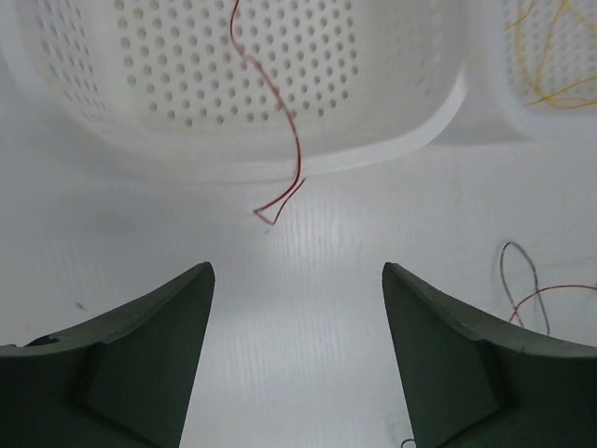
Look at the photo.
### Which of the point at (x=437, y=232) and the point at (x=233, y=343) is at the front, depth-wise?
The point at (x=233, y=343)

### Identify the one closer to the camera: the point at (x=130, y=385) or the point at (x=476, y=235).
The point at (x=130, y=385)

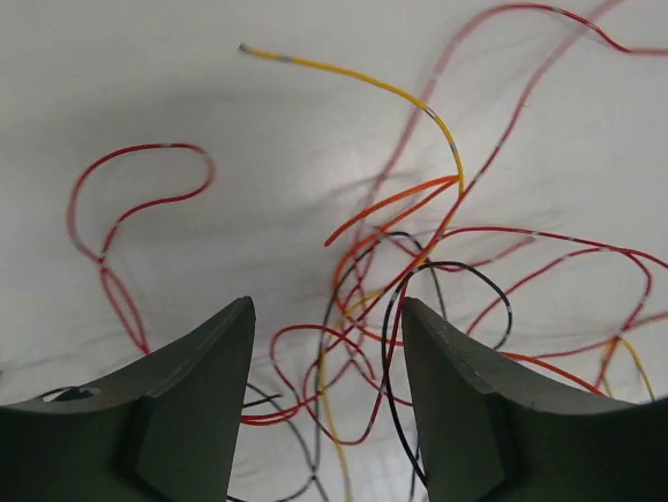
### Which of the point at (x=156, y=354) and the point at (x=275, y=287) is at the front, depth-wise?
The point at (x=156, y=354)

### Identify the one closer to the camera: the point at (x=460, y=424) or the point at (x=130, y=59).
The point at (x=460, y=424)

